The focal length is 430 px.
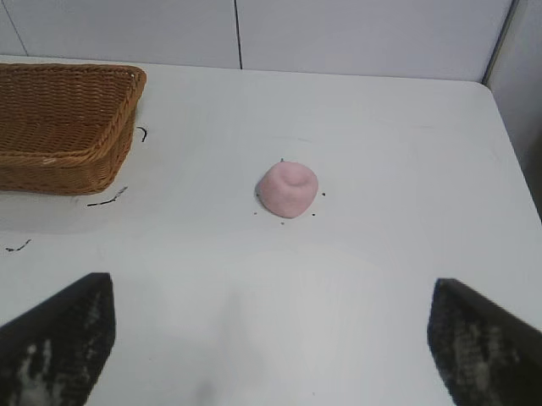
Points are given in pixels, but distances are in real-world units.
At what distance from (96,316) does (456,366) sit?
0.089 m

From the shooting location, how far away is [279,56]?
71.6 centimetres

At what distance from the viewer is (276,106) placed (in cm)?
65.3

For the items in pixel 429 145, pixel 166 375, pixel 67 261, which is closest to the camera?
pixel 166 375

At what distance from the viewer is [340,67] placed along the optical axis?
717mm

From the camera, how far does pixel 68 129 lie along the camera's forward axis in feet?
1.962

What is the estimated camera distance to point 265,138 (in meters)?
0.595

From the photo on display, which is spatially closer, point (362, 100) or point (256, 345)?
point (256, 345)

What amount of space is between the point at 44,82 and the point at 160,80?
17.8 cm

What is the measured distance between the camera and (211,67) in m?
0.743

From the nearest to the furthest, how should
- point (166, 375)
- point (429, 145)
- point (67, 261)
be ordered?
point (166, 375) → point (67, 261) → point (429, 145)

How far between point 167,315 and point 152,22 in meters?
0.498

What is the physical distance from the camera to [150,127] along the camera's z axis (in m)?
0.609

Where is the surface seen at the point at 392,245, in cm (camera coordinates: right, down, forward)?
(12.5, 5.5, 45.7)

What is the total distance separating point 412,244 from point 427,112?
26.9 cm

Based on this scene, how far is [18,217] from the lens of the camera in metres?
0.479

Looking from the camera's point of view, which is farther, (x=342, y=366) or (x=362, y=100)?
(x=362, y=100)

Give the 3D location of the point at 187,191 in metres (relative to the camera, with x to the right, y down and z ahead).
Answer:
(-0.102, -0.002, 0.515)

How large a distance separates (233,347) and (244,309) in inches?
1.49

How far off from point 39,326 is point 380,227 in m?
0.422

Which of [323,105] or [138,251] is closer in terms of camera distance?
[138,251]

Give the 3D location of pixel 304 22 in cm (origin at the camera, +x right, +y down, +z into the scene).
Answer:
(4.7, -26.4, 67.1)

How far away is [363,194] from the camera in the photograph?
1.687 feet
